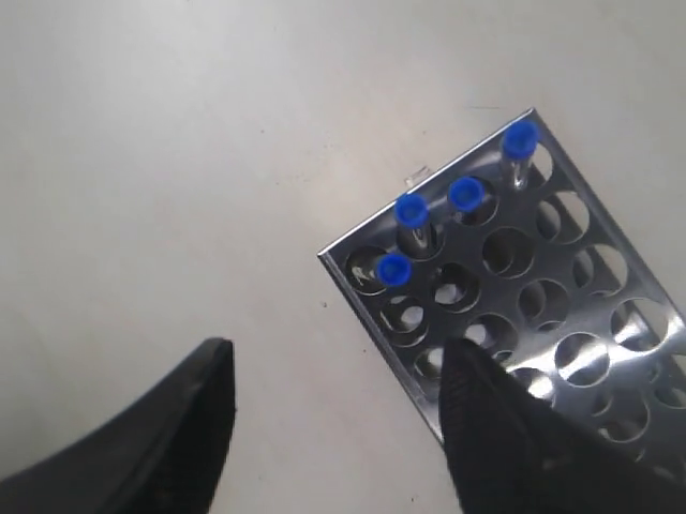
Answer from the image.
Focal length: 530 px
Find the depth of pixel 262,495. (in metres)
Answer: 0.309 metres.
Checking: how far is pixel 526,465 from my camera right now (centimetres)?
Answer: 7.3 centimetres.
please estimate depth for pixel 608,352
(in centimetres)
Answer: 21.3 centimetres.
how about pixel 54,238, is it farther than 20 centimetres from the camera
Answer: Yes.
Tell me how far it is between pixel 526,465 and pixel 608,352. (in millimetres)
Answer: 162 millimetres.
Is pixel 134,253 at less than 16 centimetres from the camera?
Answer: No.
